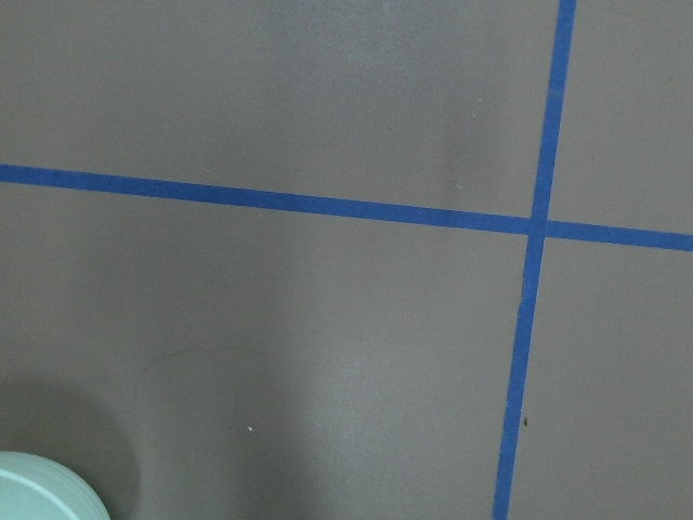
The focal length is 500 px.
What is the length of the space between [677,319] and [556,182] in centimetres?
11.6

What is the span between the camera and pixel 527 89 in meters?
0.297

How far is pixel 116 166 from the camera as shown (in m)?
0.291

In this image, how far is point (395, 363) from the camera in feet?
1.004

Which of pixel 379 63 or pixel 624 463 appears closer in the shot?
pixel 379 63

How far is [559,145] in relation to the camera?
300 millimetres

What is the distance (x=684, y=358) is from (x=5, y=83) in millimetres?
440

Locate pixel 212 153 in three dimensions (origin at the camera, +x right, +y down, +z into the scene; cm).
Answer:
(-7.8, -6.1, 29.2)

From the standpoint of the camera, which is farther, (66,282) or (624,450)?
(624,450)

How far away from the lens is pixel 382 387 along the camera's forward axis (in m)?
0.307

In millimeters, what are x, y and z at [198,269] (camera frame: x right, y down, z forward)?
(-88, 7, 297)

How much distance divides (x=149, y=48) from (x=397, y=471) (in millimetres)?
293

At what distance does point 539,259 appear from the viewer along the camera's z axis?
0.305 meters

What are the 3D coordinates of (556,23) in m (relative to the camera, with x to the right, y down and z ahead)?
(0.124, -0.139, 0.295)

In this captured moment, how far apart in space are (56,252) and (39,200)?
32mm

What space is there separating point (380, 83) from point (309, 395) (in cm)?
19.2

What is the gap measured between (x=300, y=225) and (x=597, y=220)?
0.180 metres

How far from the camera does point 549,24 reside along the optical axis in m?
0.294

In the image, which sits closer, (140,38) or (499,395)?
(140,38)

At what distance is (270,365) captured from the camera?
303 millimetres

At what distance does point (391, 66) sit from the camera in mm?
293
